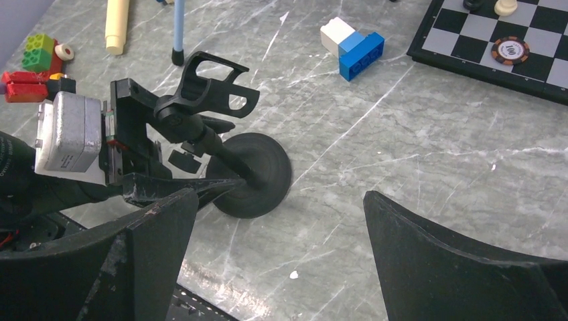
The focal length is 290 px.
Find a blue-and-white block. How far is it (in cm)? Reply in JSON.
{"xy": [358, 49], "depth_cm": 38.3}
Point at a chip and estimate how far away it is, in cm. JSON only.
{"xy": [510, 50], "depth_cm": 35.2}
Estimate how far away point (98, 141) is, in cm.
19.0
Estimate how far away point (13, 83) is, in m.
0.176
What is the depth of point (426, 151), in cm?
35.5
